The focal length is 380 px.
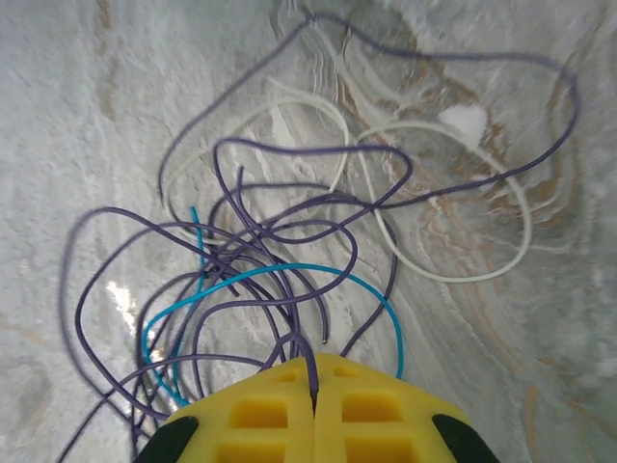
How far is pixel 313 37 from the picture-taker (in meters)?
0.178

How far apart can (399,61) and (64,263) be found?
0.175m

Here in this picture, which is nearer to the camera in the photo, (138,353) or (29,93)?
(138,353)

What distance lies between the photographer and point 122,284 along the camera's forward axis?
0.159m

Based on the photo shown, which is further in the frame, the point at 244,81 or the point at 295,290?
the point at 244,81

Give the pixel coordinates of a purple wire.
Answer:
[307,348]

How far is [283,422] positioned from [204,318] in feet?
0.274

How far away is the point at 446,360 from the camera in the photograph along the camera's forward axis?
0.137 meters

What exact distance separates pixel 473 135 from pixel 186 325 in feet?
0.463

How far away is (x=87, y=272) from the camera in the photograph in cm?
16.2

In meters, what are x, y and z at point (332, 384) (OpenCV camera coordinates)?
(0.004, 0.031, 0.075)

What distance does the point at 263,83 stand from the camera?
0.175 metres

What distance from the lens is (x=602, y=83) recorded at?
15.5 cm

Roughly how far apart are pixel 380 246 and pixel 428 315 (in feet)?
0.105

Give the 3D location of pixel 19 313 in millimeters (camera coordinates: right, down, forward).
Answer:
(-126, 36, 161)

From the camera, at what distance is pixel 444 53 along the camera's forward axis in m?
0.167

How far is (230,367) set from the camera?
0.146 metres
